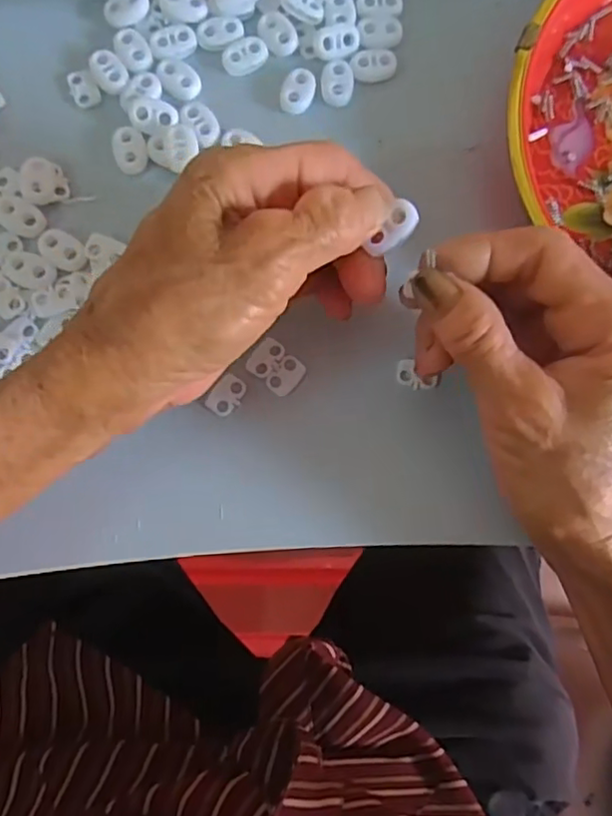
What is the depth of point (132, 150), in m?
0.274
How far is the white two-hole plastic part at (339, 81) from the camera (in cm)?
28.4
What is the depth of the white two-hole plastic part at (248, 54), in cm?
28.6
